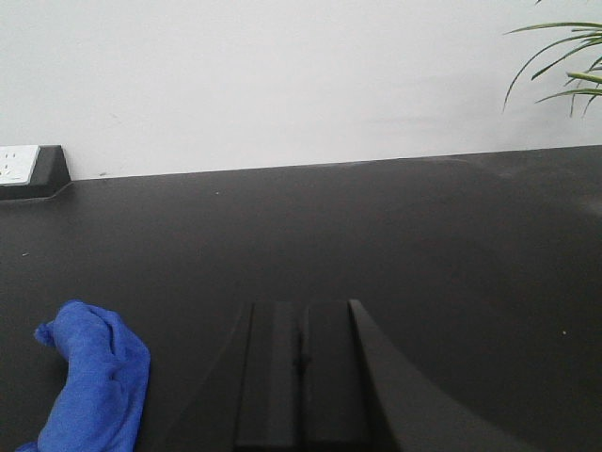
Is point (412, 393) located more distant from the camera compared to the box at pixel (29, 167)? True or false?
False
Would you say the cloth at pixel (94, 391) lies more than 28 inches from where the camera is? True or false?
False
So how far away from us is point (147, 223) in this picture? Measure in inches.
Approximately 26.6 inches.
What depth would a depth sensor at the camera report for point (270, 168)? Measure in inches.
35.0 inches.
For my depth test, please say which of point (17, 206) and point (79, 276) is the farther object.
Point (17, 206) lies farther out.
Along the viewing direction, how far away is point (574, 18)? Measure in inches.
Roughly 32.0 inches.
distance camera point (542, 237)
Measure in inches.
It's roughly 22.9 inches from the lens.
